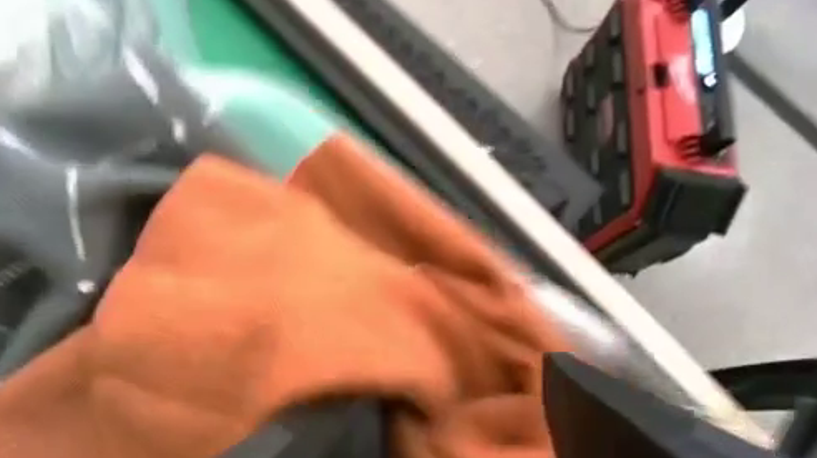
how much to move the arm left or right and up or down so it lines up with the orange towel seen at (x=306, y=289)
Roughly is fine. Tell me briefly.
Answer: Shift 31 mm to the left and 20 mm up.
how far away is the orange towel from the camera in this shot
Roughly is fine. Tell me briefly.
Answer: 98 mm, roughly.
